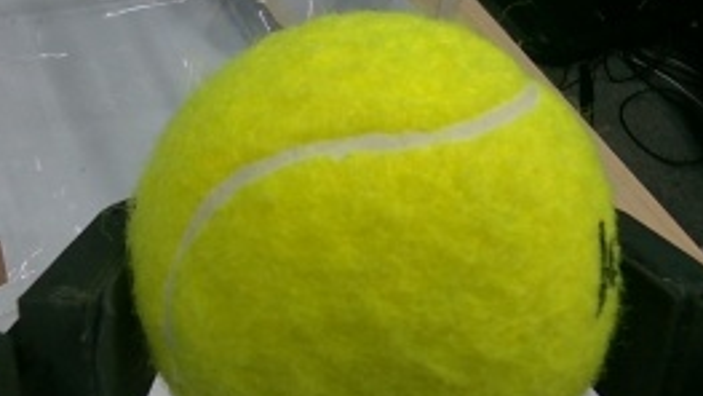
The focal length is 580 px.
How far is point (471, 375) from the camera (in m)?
0.06
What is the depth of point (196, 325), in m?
0.07
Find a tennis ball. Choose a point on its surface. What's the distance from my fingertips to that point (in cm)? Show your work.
Where the fingertips would meet: pixel (355, 231), depth: about 11.2 cm
Tennis ball: pixel (375, 226), depth: about 5.8 cm
Forward = object depth - fingertip depth = 5.8 - 11.2 = -5.4 cm
Right of the fingertips: about -0.2 cm
Down from the fingertips: about -0.4 cm
Straight-line distance = sqrt(forward^2 + right^2 + down^2) = sqrt((-5.4)^2 + (-0.2)^2 + (-0.4)^2) = 5.4 cm
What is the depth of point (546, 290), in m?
0.06
